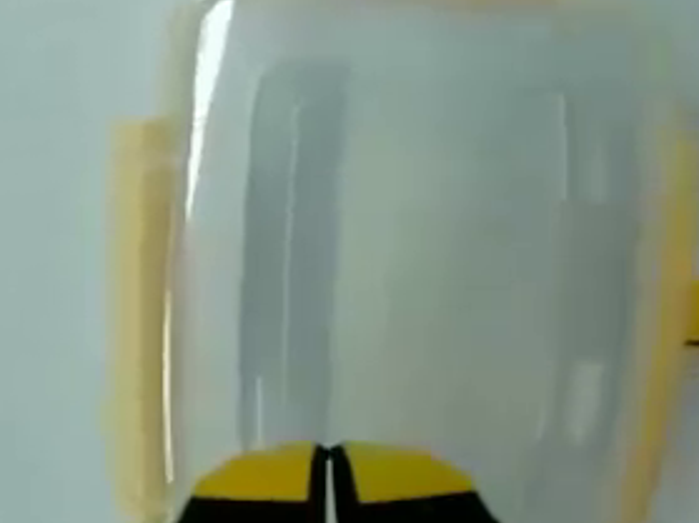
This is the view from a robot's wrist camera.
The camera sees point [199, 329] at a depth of 20.5cm.
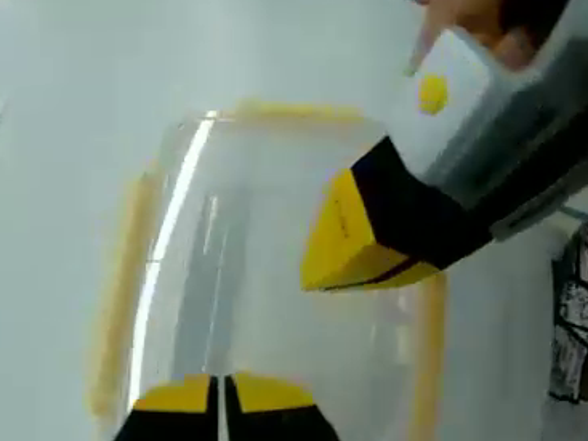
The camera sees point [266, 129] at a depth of 24.9cm.
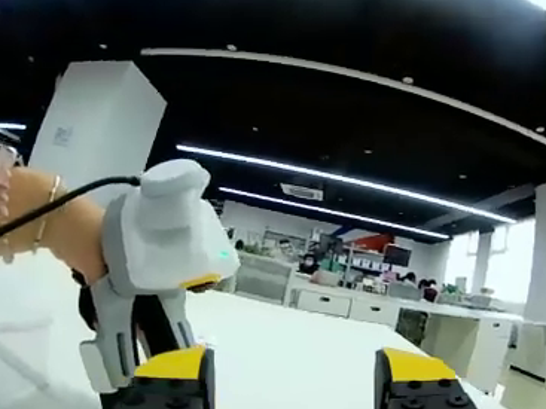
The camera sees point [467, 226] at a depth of 477.8cm.
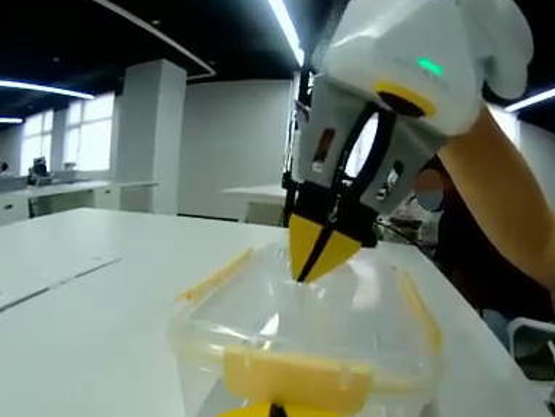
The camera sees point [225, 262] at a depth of 49.6cm.
